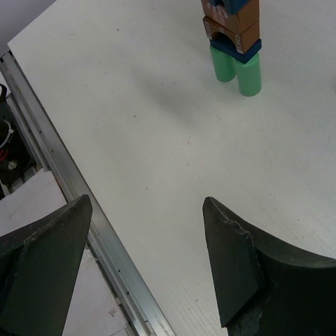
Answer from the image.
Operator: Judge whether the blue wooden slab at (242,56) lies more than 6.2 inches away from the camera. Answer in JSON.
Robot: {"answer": true}
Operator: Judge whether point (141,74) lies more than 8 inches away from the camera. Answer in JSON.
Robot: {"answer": true}
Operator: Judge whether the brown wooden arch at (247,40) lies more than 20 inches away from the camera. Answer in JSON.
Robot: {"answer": false}
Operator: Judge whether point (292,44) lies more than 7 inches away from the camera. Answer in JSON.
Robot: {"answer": true}
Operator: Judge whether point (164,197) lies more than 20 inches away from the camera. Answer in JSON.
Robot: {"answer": false}
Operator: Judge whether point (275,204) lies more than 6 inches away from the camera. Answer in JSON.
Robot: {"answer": true}
